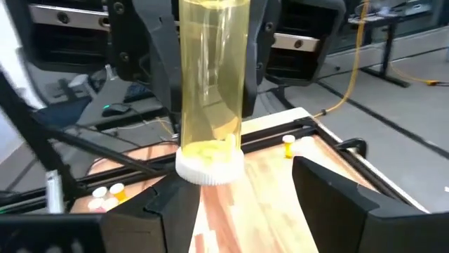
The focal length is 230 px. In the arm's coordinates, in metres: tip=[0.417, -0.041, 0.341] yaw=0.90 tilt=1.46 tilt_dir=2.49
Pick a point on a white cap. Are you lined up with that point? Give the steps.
White cap: at (210, 168)
Where the gripper would land if it went straight down: (251, 165)
Gap right in the image ≈ -0.015 m
Gap up in the image ≈ -0.023 m
Image right, in the arm's axes = (cos(yaw), sin(yaw)) = (cos(0.90), sin(0.90)) = (0.622, 0.783)
Image up, in the arm's axes = (-sin(yaw), cos(yaw)) = (-0.783, 0.622)
Move = gap right * image right + gap up * image up = -0.015 * (0.622, 0.783) + (-0.023) * (-0.783, 0.622) = (0.009, -0.026) m
Target = tip + move = (0.417, -0.041) + (0.009, -0.026) = (0.426, -0.067) m
Length of the move = sqrt(0.009^2 + (-0.026)^2) = 0.028 m
Lined up (within 0.02 m)? 0.028 >= 0.02, so no
